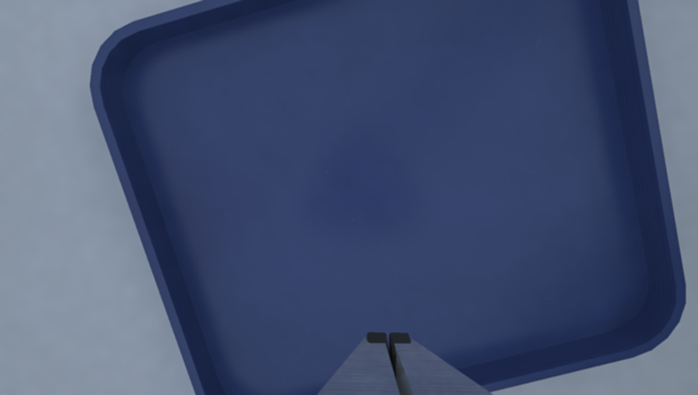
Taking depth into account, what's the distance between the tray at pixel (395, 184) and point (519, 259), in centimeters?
about 8.7 cm

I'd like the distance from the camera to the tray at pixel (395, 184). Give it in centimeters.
about 22.3 cm

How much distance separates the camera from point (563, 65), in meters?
about 0.214 m

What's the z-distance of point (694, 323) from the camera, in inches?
about 9.3 in

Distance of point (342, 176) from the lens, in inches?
about 8.8 in

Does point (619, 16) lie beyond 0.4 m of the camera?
no

